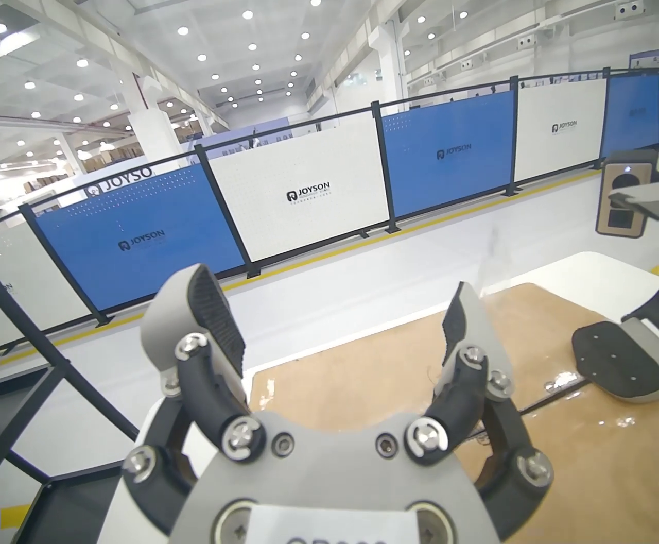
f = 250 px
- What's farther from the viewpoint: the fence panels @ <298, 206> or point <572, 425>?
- The fence panels @ <298, 206>
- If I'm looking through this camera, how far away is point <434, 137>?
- Approx. 8 ft
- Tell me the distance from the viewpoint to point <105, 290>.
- Approx. 7 ft
